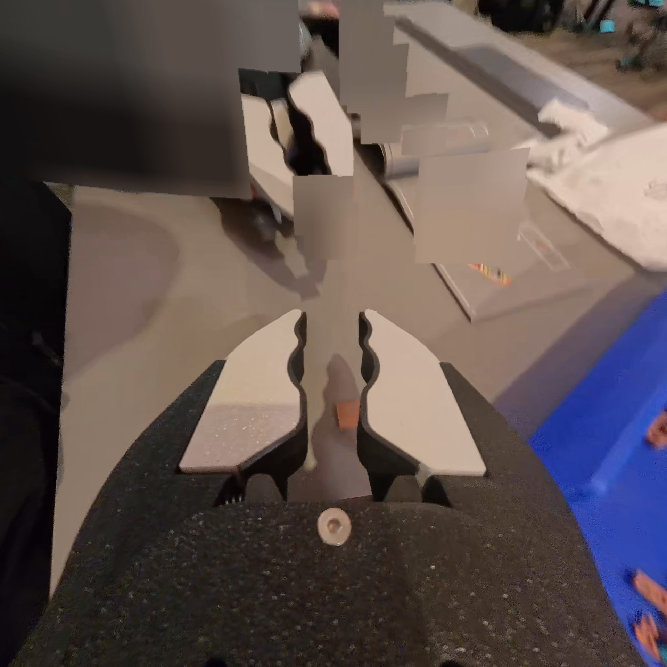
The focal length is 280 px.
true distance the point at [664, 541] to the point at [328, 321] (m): 0.240
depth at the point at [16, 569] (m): 0.142
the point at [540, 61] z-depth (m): 0.498
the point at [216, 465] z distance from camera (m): 0.063
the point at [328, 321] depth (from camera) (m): 0.224
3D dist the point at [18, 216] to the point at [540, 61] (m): 0.779
